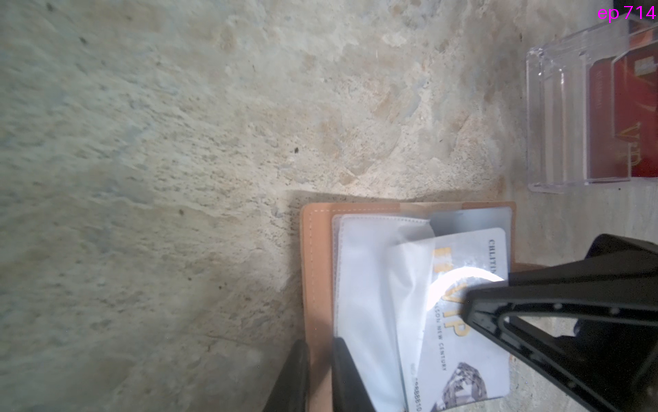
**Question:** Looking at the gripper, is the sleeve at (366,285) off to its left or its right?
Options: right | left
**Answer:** right

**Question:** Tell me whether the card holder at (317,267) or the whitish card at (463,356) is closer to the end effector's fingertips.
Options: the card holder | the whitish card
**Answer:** the card holder

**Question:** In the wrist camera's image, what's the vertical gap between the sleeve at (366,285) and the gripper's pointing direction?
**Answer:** Up by 1.3 cm.

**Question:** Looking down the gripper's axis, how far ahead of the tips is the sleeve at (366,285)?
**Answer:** 2.0 cm.

